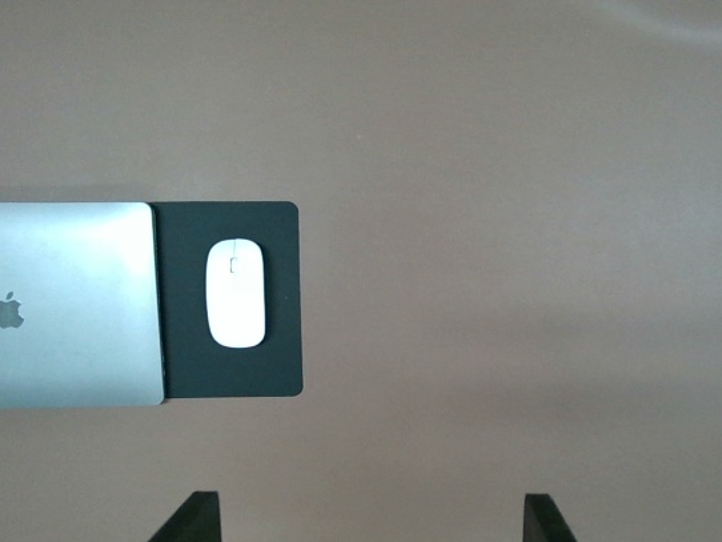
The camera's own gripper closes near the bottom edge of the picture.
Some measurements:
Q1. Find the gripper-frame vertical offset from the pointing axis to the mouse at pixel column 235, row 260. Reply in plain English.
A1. The gripper's vertical error to the mouse at pixel column 235, row 260, expressed in its own frame, is 0.097 m up.

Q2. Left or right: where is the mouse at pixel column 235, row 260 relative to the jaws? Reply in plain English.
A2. For alignment with the mouse at pixel column 235, row 260, the direction of travel is left.

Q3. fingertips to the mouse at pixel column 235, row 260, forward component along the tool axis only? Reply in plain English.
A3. Only counting the approach direction, the mouse at pixel column 235, row 260 is forward of the fingertip plane by 0.375 m.

